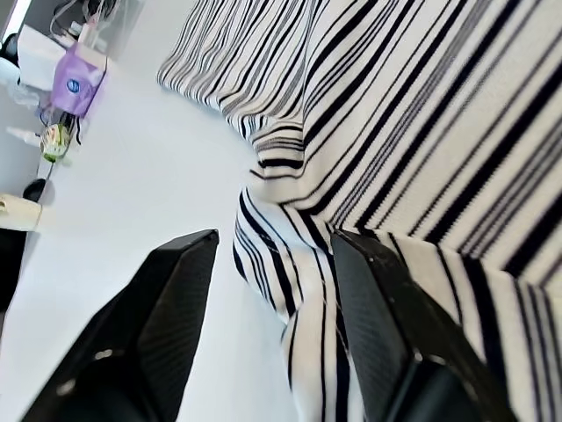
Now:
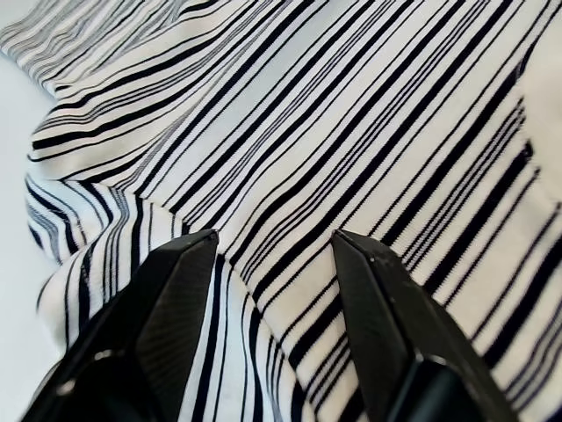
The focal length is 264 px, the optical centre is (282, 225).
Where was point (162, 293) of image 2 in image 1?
on the gripper
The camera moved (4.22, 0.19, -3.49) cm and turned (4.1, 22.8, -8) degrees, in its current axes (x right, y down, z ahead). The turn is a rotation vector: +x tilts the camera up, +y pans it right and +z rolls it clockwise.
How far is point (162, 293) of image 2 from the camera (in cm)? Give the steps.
In image 1: it moves with the camera, so can't triangulate
Depth ≈ 6.1 cm
